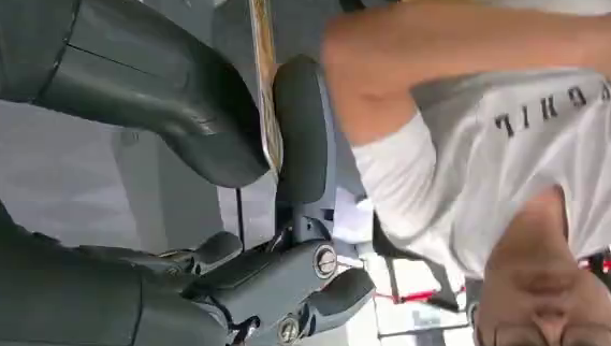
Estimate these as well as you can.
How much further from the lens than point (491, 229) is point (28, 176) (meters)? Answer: 1.96 m
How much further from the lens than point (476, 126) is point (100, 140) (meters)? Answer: 1.66 m
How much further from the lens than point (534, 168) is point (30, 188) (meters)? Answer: 2.10 m
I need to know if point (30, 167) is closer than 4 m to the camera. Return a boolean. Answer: True
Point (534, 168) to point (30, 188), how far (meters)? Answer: 2.95 m
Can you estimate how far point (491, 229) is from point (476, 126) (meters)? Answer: 0.15 m
